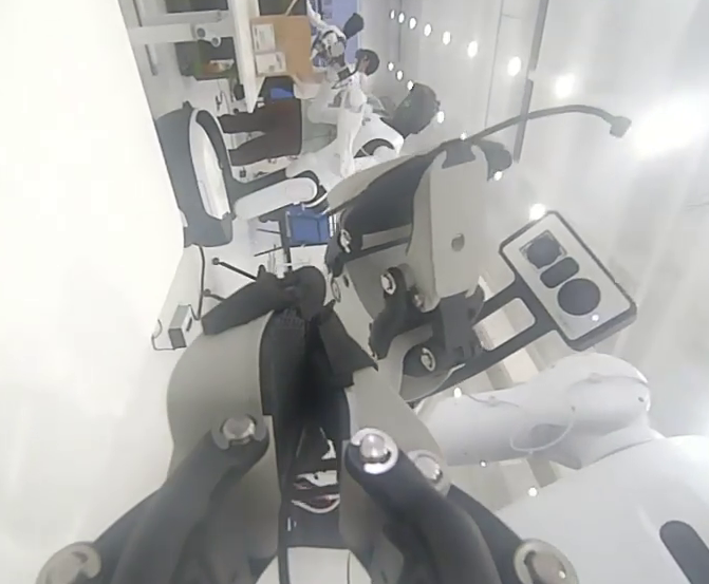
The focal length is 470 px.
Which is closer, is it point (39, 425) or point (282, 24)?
point (39, 425)

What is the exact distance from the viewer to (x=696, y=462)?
0.422 meters

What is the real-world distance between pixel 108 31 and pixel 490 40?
694.7cm

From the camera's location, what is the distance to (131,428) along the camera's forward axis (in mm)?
465

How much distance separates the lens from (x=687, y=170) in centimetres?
434.8

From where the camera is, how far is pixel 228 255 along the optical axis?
11.893 ft

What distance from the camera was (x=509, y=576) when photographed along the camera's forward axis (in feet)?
0.233

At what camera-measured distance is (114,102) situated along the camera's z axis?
53.7 centimetres

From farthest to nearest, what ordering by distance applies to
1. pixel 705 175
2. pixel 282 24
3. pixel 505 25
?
pixel 505 25
pixel 705 175
pixel 282 24

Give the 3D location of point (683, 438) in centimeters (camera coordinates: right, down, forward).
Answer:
(31.3, 14.6, 47.3)

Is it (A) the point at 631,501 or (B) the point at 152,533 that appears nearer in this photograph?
(B) the point at 152,533

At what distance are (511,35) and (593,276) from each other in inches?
272.45

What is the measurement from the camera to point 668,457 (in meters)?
0.434

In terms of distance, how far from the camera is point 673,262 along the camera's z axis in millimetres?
4504

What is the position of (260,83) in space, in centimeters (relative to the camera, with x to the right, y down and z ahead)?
(-45.3, -94.3, 223.2)

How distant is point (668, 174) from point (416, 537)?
528.2cm

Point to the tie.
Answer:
(565, 111)

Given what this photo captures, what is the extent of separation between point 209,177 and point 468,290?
2404mm
